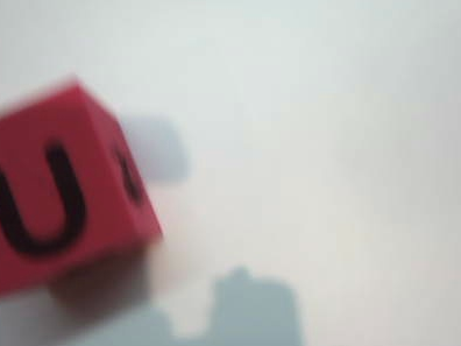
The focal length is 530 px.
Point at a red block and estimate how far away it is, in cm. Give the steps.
Position in the image: (42, 183)
Opposite edges: (14, 110), (73, 267)
Size in pixels = sqrt((73 - 14)**2 + (267 - 110)**2) = 168 px
Actual size ~ 5.0 cm
Distance from the camera = focal length * actual size / size in pixels = 530 * 5.0 / 168 = 15.8 cm
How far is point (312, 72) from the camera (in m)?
0.207
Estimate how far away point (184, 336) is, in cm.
20.3
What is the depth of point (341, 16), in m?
0.208
